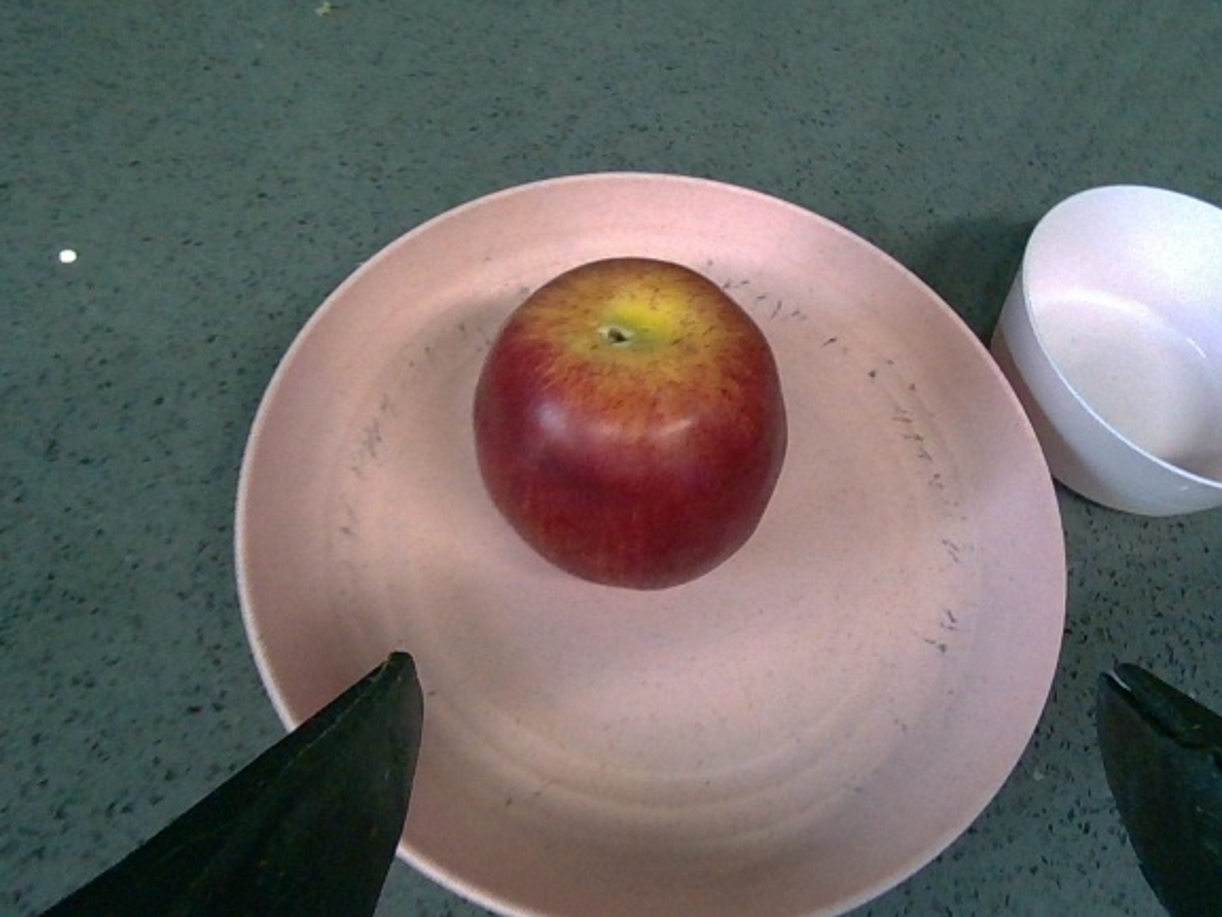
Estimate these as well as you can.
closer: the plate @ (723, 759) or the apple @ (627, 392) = The apple.
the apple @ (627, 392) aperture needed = 7 cm.
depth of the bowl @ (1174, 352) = 31 cm.
